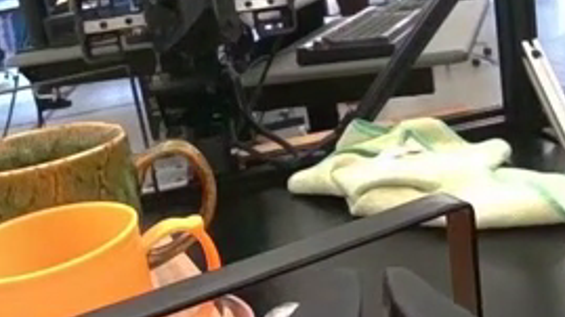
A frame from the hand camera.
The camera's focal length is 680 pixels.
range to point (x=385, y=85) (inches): 31
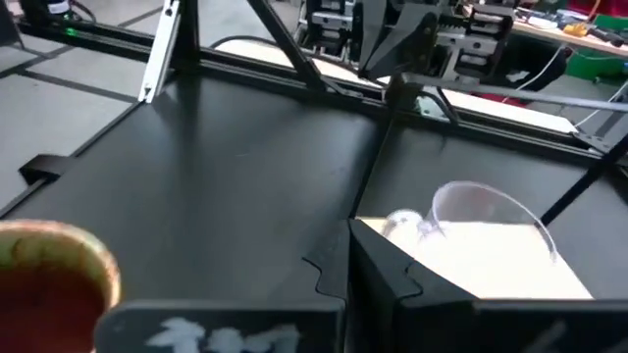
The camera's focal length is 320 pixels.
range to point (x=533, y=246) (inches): 7
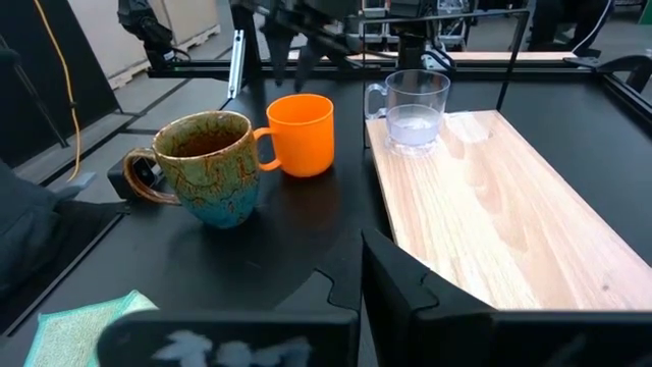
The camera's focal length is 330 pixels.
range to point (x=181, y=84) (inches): 117
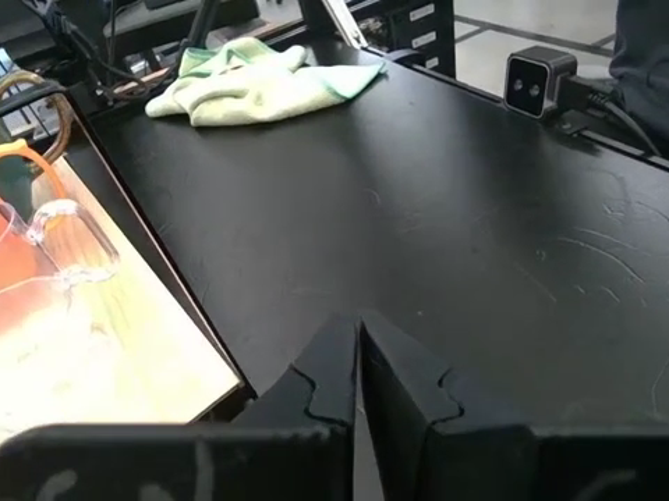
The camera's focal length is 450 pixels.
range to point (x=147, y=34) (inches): 33
